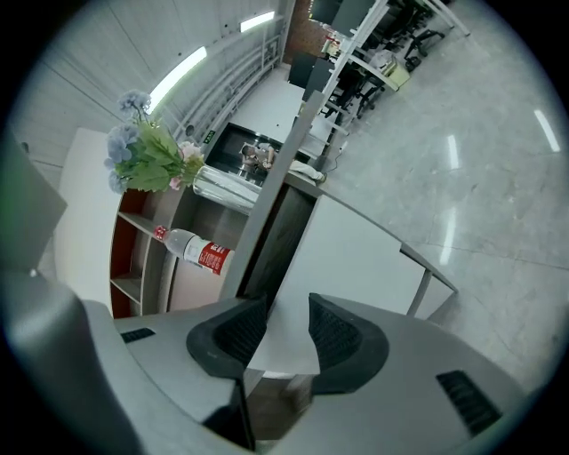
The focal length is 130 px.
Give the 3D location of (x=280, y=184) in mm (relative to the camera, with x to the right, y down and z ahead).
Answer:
(-4, -28, 85)

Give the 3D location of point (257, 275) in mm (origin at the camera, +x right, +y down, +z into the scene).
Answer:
(-31, 51, 133)

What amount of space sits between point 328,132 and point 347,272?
406.4cm

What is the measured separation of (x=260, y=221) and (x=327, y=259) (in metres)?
0.063

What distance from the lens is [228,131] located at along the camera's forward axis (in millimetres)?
2894

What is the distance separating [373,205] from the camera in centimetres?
93.5

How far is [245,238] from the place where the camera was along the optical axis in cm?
8.3

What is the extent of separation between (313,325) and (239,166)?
3.535m

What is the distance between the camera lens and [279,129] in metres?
3.014

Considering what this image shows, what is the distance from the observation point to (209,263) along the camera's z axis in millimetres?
252

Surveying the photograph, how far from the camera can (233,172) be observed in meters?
3.032

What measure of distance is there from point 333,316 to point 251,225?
75 mm

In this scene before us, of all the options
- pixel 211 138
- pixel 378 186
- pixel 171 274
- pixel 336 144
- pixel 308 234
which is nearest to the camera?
pixel 308 234

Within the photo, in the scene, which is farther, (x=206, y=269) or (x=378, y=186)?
(x=378, y=186)

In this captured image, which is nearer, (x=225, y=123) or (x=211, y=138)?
(x=211, y=138)

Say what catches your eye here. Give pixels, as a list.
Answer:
- white panel (355, 240)

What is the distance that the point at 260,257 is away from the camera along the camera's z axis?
13.2 cm

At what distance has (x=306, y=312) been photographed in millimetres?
107
